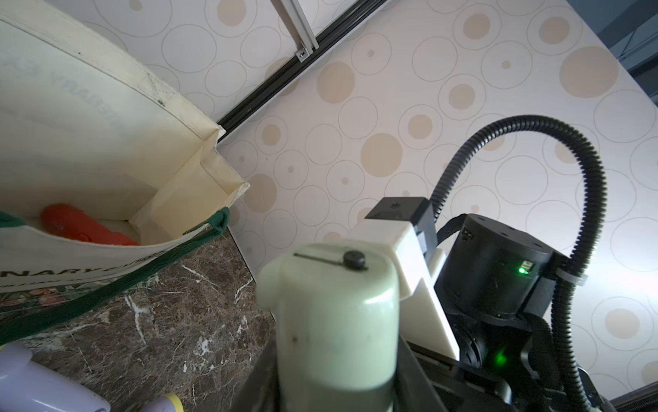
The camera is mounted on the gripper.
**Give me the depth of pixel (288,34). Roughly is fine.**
Estimated at 60cm.

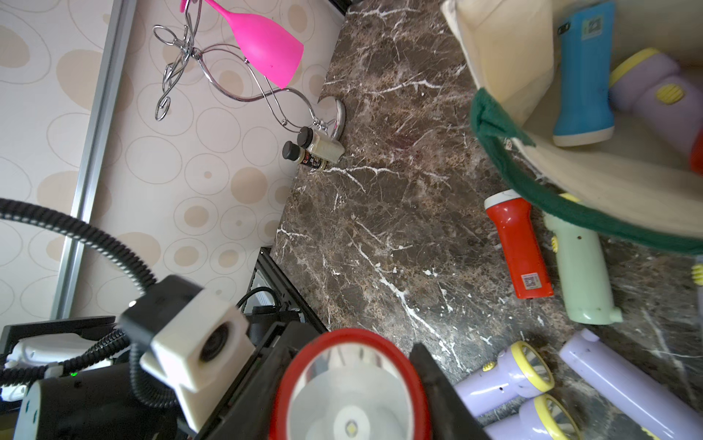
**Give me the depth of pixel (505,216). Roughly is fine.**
Estimated at 29cm.

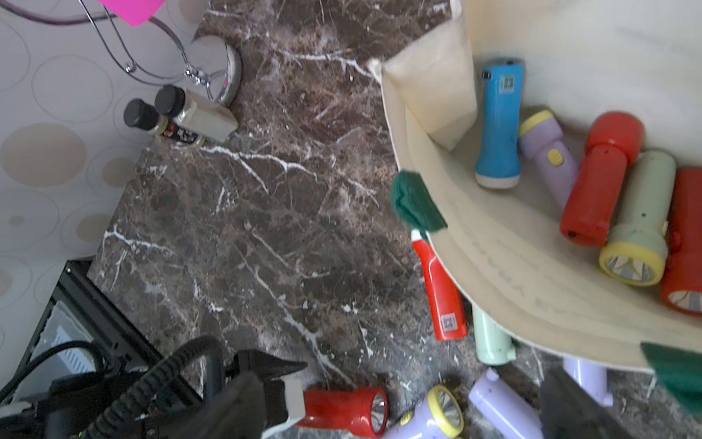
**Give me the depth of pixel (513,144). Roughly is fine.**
Estimated at 33cm.

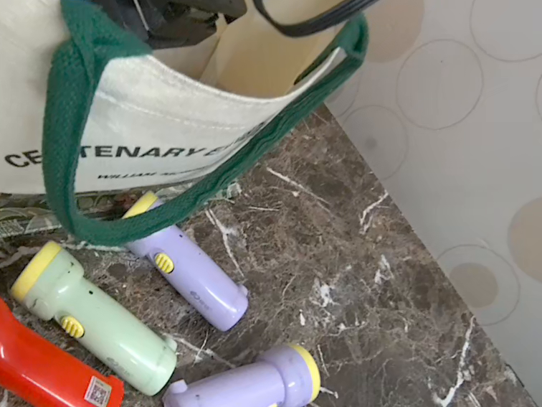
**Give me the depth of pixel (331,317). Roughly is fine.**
Estimated at 49cm.

